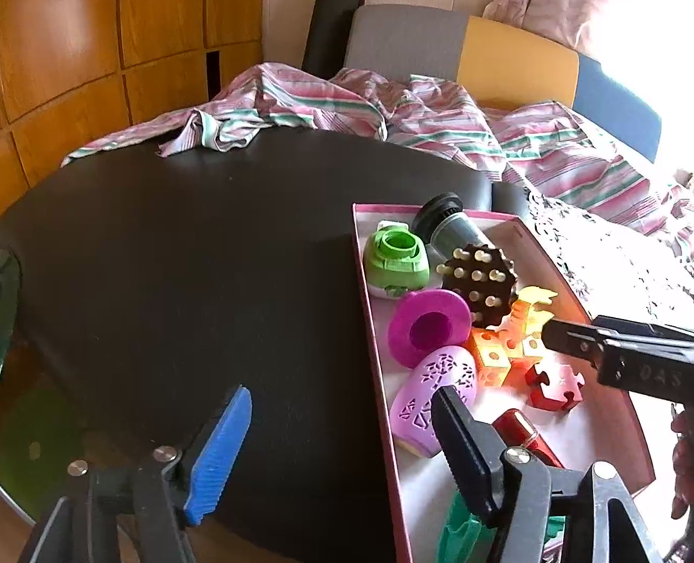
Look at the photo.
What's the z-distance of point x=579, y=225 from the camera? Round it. 41 cm
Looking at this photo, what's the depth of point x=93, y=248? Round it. 29 cm
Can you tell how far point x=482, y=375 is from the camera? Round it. 19 cm
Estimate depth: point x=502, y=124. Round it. 68 cm
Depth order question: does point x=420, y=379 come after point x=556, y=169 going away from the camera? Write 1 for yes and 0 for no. 0
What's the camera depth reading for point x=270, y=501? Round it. 15 cm
